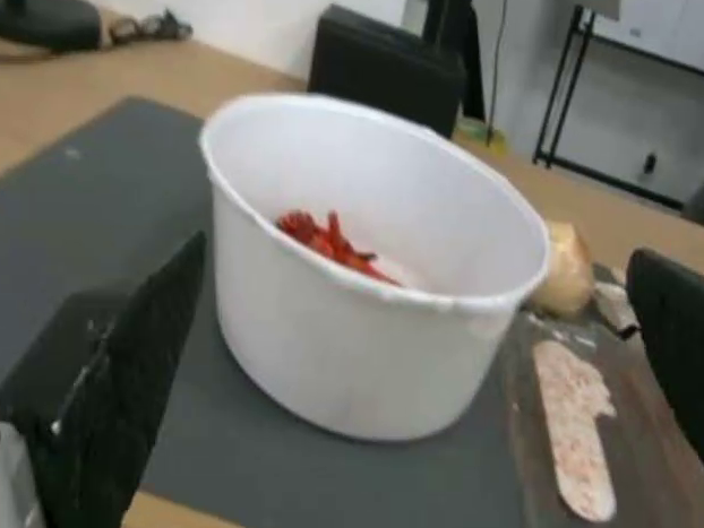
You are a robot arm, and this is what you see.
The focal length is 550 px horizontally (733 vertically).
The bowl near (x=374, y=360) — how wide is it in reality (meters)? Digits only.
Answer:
0.177
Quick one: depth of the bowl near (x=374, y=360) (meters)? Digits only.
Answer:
0.294
